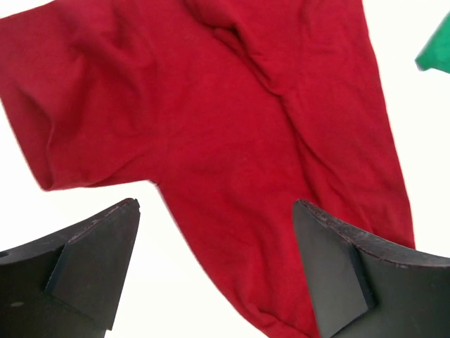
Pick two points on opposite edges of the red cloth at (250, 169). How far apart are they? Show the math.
Physical span ≈ 43.7 cm
Edges: (31, 169), (399, 169)
Span in the image = 399 − 31 = 368 px
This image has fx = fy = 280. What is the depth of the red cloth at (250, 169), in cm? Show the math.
Distance = focal length × physical span / span in the image = 280 × 43.7 / 368 = 33.2 cm
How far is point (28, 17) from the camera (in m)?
0.255
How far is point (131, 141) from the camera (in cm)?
28.0
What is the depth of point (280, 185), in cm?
32.4
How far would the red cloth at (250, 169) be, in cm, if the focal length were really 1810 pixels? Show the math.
Distance = focal length × physical span / span in the image = 1810 × 43.7 / 368 = 214.9 cm
